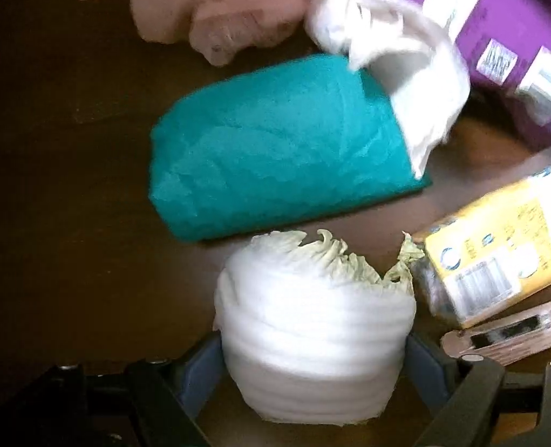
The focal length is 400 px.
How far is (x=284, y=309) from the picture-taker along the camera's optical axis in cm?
11.9

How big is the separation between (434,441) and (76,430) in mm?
66

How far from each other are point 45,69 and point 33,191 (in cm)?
9.8

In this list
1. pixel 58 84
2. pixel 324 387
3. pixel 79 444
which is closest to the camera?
pixel 79 444

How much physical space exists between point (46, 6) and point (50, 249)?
8.26 inches

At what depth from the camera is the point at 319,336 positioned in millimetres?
116

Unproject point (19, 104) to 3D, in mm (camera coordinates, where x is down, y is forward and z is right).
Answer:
(-94, 261, -203)

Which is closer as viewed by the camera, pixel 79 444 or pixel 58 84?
pixel 79 444

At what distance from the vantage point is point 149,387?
0.085 metres

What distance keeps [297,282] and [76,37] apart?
0.274 m

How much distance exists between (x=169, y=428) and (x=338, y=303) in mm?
65

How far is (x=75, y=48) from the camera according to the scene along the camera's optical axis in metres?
0.264

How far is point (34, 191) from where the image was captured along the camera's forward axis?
0.828 ft

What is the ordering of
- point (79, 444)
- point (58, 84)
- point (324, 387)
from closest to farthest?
point (79, 444) → point (324, 387) → point (58, 84)

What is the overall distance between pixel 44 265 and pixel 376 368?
231 mm

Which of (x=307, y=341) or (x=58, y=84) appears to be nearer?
(x=307, y=341)

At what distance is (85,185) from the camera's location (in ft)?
0.822

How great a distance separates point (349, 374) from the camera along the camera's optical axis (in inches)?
4.50

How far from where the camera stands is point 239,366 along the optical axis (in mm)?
125

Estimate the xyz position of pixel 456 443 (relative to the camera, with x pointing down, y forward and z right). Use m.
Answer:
(0.039, 0.058, 0.031)

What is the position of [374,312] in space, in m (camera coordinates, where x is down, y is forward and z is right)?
(0.027, 0.119, 0.030)

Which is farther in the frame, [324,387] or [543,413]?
[324,387]

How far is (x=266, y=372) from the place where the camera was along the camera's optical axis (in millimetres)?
119
